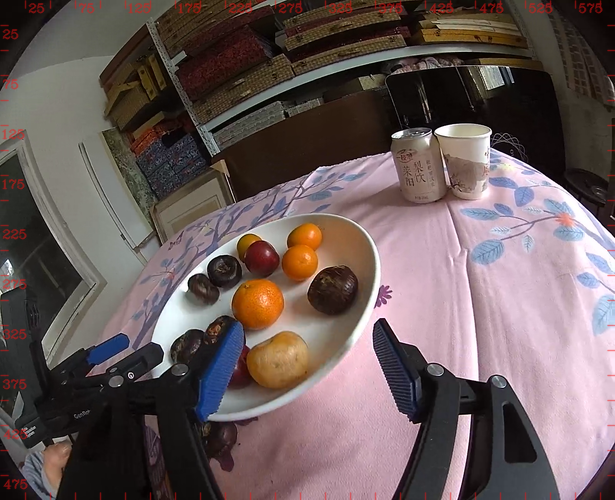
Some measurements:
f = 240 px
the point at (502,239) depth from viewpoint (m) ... 0.168
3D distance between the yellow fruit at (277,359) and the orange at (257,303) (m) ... 0.063
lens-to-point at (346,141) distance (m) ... 0.951
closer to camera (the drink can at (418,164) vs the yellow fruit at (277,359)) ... yellow fruit
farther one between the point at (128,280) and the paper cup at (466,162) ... point at (128,280)
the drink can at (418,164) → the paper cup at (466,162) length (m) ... 0.058
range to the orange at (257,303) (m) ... 0.188
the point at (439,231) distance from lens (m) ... 0.223
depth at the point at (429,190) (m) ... 0.256
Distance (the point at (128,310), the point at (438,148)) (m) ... 0.596
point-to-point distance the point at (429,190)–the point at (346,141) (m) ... 0.825
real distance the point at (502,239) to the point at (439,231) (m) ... 0.071
